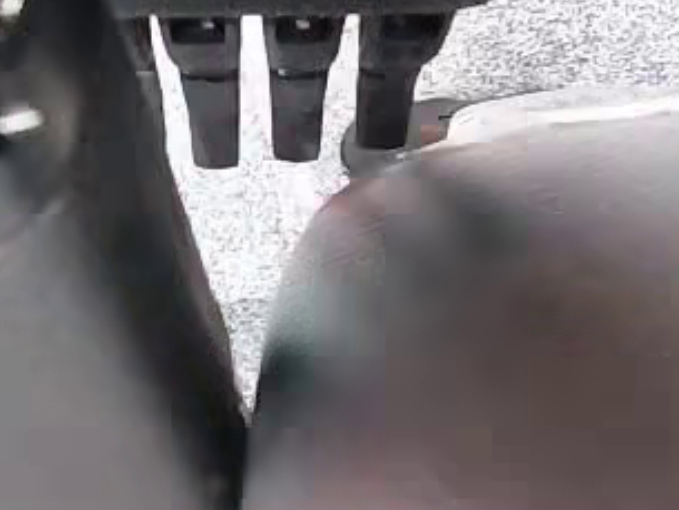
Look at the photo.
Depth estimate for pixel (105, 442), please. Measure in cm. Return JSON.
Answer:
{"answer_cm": 6.7}
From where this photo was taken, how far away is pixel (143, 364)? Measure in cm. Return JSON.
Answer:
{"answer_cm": 6.5}
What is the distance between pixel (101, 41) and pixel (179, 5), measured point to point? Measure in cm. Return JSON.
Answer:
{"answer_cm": 2.0}
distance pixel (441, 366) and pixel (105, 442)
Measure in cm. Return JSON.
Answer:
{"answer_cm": 3.4}
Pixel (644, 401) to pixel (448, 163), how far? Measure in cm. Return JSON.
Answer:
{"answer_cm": 4.0}
